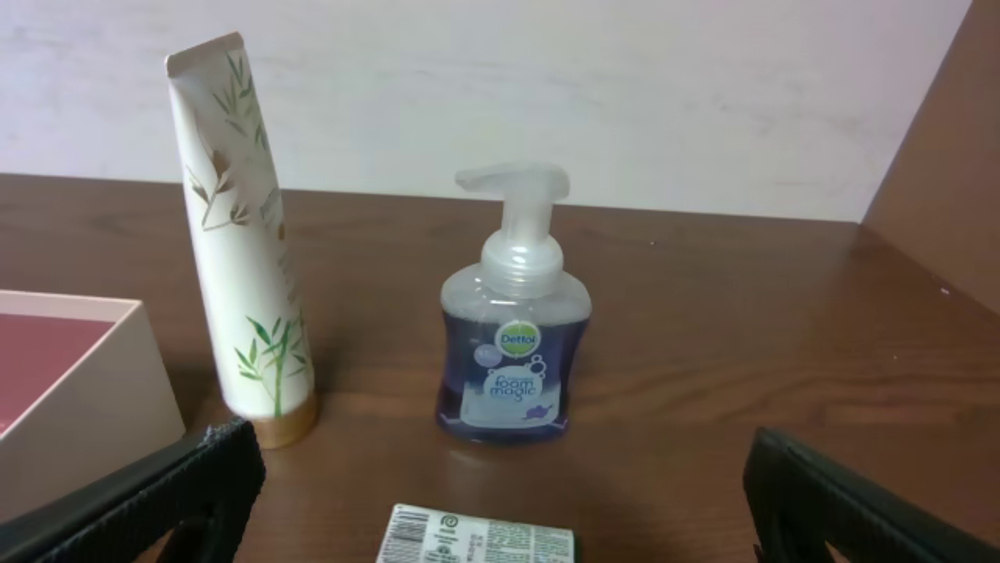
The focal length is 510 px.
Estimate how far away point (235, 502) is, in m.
0.09
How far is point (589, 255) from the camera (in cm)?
52.1
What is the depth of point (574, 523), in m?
0.27
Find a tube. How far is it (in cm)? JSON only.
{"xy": [247, 280], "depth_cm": 23.4}
